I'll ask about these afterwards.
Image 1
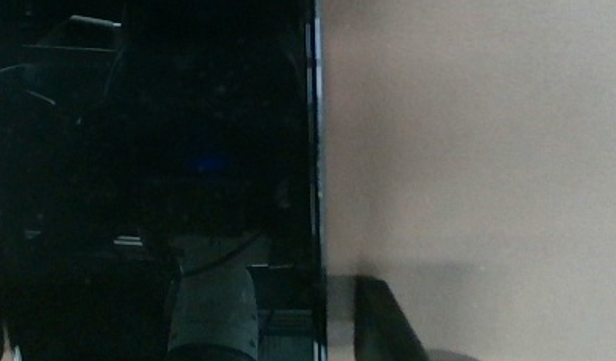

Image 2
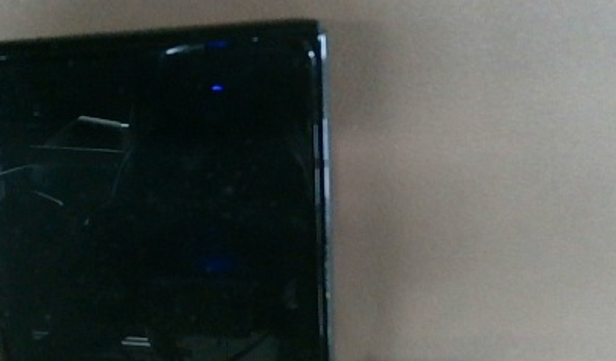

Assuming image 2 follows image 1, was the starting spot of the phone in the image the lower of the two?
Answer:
No.
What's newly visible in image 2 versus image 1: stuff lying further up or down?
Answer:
Up.
